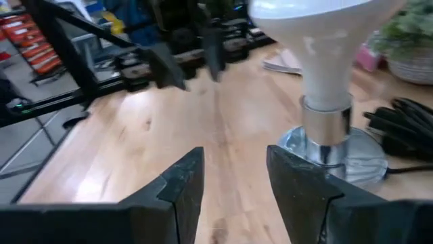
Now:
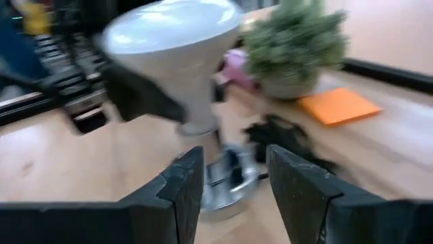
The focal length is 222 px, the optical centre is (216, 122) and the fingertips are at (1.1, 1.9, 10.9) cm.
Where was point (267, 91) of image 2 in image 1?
[395, 73]
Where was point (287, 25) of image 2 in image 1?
out of view
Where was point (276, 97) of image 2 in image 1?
[407, 80]
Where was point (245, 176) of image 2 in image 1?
[366, 167]
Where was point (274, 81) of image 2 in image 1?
[405, 61]
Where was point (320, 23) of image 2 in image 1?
out of view
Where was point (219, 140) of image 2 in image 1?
[349, 121]
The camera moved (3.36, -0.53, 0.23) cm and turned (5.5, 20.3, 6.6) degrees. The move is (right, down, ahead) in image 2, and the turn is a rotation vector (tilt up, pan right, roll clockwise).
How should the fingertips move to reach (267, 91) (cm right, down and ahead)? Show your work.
Match in image 1: (395, 73)
Lens distortion: small, but the parallax is too slight for a reliable depth
Estimated depth ≈ 35.0 cm
Right of the camera = (x - centre x) * depth / focal length = (267 - 216) * 35.0 / 222 = 8.0 cm
Down from the camera = (y - centre y) * depth / focal length = (91 - 122) * 35.0 / 222 = -4.9 cm
Offset = (right, down, depth) - fingertips = (8.0, -4.9, 35.0) - (1.1, 1.9, 10.9) = (6.9, -6.8, 24.1) cm
Between the fingers? no
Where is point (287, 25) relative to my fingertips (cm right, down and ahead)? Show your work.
Match in image 1: out of view, so can't triangulate
Estimated depth ≈ 28.4 cm
Right of the camera ≈ 9.2 cm
Down from the camera ≈ -12.6 cm
Offset = (right, down, depth) - fingertips = (9.2, -12.6, 28.4) - (1.1, 1.9, 10.9) = (8.1, -14.5, 17.5) cm
Between the fingers? no
